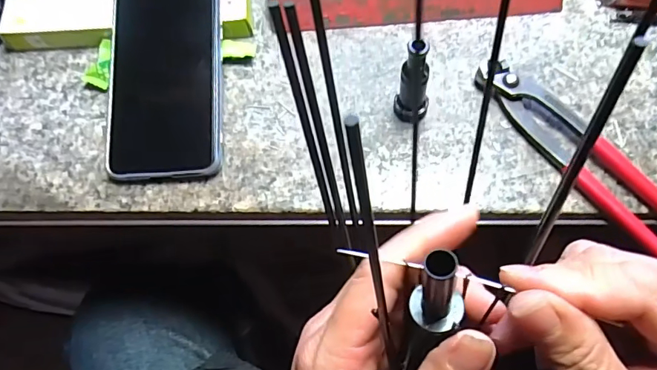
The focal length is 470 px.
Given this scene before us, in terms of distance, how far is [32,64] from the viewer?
1.226 feet

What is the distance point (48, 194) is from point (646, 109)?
16.72 inches

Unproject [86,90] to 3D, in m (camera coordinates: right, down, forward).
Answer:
(-0.177, -0.070, 0.363)

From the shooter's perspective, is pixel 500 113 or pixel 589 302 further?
pixel 500 113

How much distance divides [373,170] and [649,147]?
19.9cm

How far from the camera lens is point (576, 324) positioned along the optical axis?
13.6 centimetres

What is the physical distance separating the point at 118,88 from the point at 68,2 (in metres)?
0.095

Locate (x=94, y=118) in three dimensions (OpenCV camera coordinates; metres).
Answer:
(-0.166, -0.048, 0.353)

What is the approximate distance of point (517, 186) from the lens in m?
0.311

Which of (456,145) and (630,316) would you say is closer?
(630,316)

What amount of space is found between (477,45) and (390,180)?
134 millimetres

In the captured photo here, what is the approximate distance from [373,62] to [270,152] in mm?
106

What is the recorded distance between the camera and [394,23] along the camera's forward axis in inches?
14.49

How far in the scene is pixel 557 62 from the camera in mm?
346

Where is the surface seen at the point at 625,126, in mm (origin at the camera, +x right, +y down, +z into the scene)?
(216, -42, 322)

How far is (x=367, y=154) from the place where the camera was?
1.073 ft

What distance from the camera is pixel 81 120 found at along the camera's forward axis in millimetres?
352

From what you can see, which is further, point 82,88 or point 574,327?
point 82,88

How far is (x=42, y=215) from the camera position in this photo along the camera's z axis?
0.330 meters

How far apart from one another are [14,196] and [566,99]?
39.1cm

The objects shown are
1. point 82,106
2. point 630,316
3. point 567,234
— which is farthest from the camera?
point 82,106

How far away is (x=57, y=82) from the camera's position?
0.366m

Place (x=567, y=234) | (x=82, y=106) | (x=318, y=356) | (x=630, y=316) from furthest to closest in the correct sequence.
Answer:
(x=82, y=106) → (x=567, y=234) → (x=318, y=356) → (x=630, y=316)
